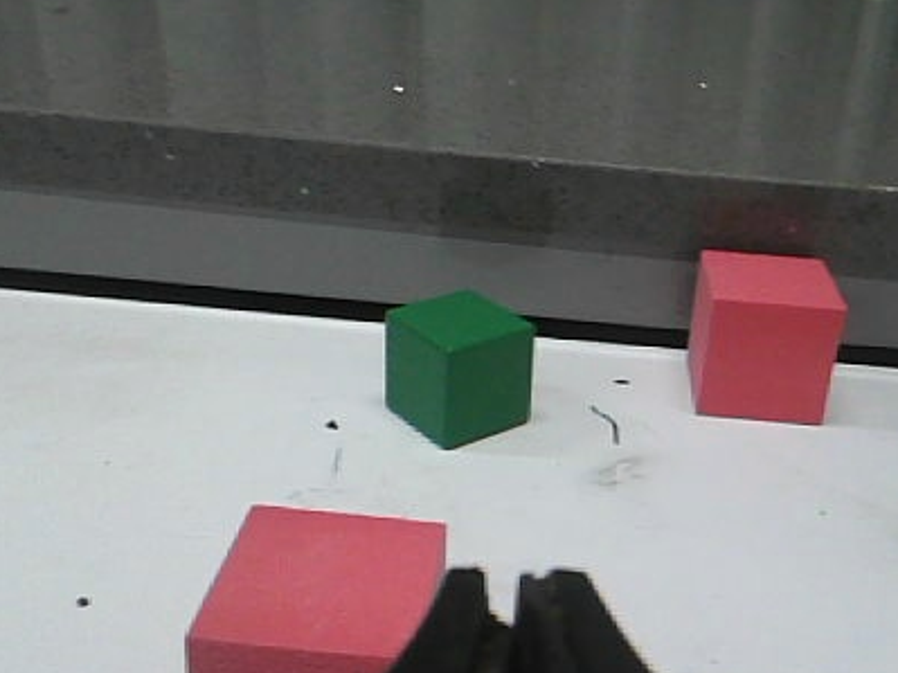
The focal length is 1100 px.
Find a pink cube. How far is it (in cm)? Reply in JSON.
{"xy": [768, 313], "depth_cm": 49.5}
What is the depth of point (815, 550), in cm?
43.4
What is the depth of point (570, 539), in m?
0.429
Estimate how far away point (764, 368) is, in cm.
50.8
